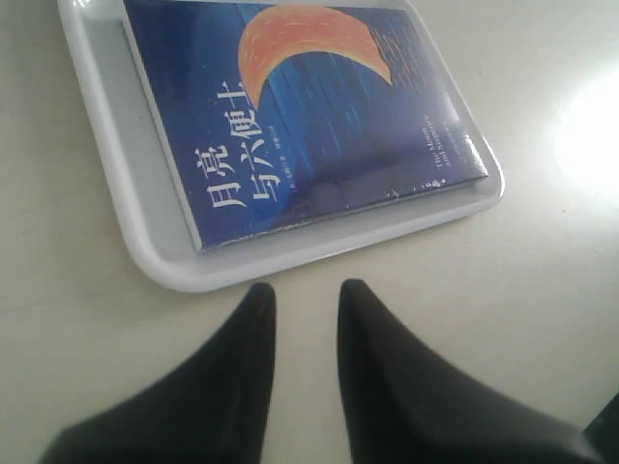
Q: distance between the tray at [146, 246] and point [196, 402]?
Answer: Roughly 0.158 m.
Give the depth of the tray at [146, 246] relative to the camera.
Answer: Roughly 0.212 m.
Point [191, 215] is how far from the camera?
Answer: Roughly 0.225 m.
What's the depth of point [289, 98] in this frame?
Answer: Roughly 0.277 m.
